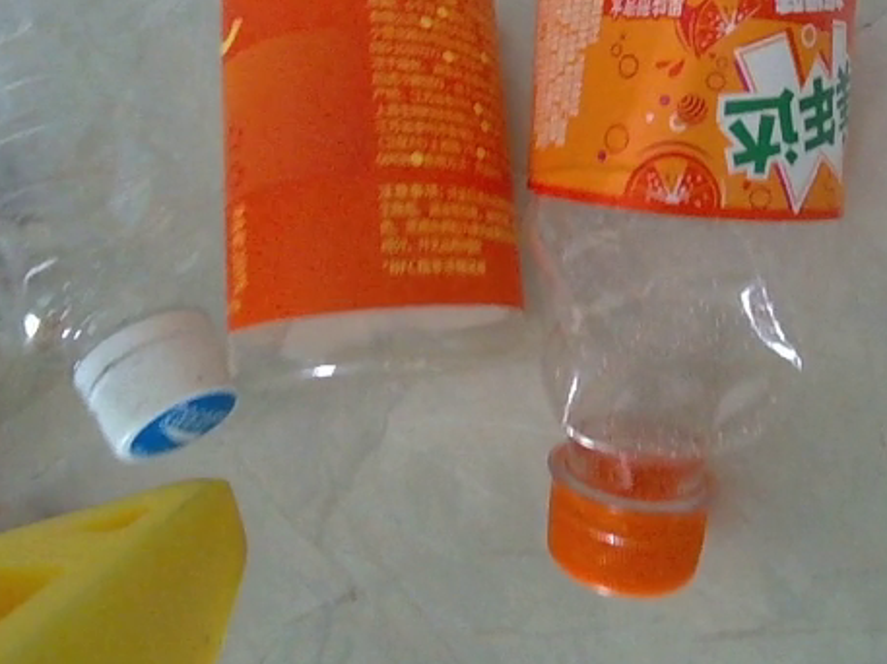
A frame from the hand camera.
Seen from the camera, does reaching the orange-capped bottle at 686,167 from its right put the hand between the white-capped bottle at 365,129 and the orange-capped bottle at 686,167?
No
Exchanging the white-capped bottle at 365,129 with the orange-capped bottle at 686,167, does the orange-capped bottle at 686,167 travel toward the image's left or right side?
Left
